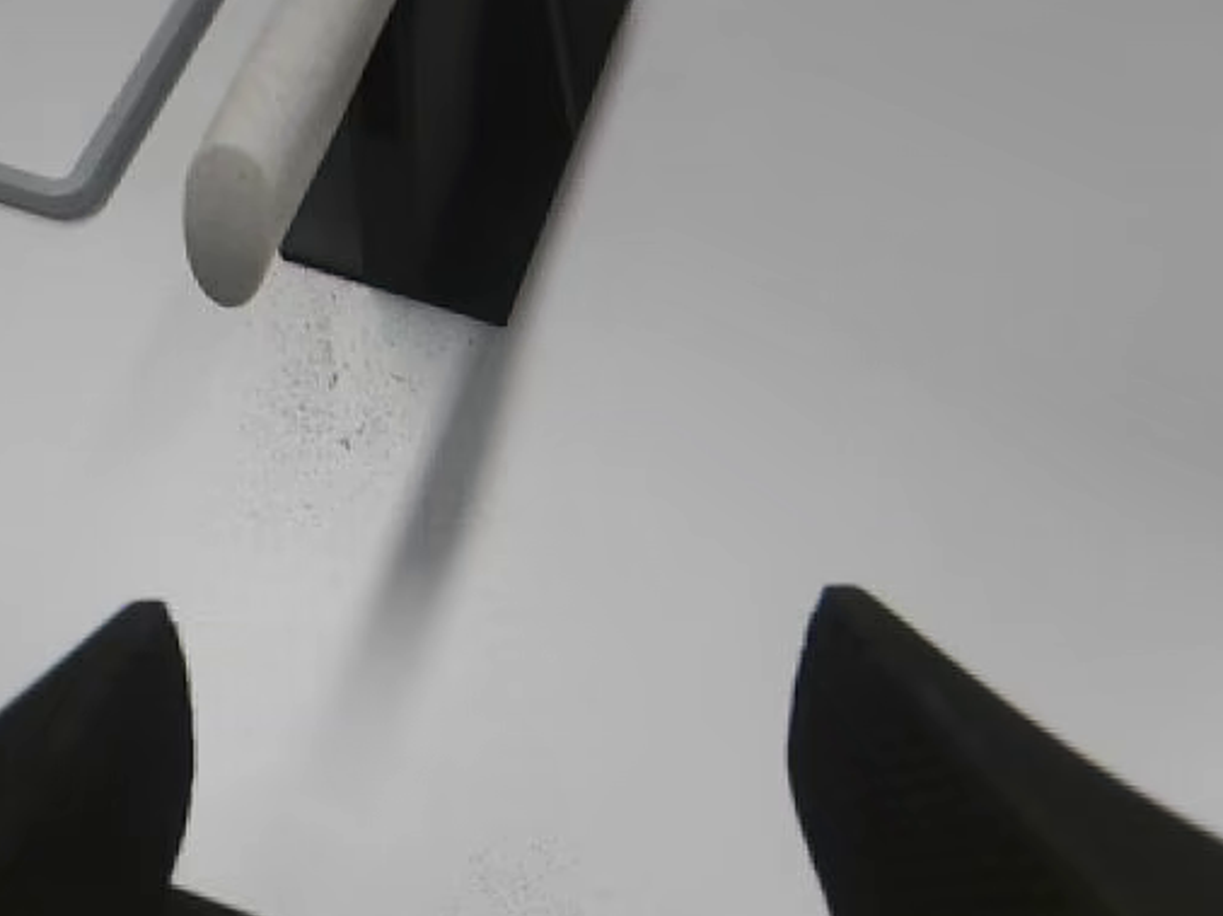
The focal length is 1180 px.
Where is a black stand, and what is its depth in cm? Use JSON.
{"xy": [429, 199], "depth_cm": 35.0}
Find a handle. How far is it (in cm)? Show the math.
Position in the image: (291, 95)
Endpoints: (244, 66), (341, 114)
Size in the image = sqrt((341 - 244)^2 + (114 - 66)^2) = 108 px
True size ≈ 2.2 cm
Distance from the camera = focal length * true size / size in the image = 1180 * 2.2 / 108 = 24.0 cm
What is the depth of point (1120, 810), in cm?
8.0
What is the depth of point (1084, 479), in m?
0.36
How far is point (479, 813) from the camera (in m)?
0.31
